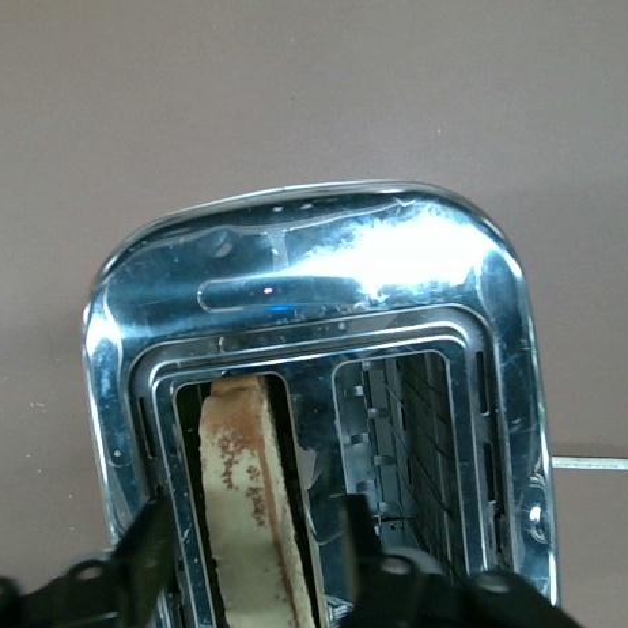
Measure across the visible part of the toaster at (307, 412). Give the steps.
True size ≈ 14.9 cm
Opposite edges: (93, 440), (540, 382)
Size in pixels = √((540 - 93)² + (440 - 382)²) = 451 px
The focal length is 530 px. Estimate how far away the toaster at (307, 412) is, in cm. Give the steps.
Distance from the camera = focal length · true size / size in pixels = 530 · 14.9 / 451 = 17.5 cm
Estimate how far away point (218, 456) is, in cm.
14.4
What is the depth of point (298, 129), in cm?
33.6
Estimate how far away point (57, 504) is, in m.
0.366
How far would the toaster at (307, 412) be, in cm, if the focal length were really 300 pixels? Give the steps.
Distance from the camera = focal length · true size / size in pixels = 300 · 14.9 / 451 = 9.9 cm
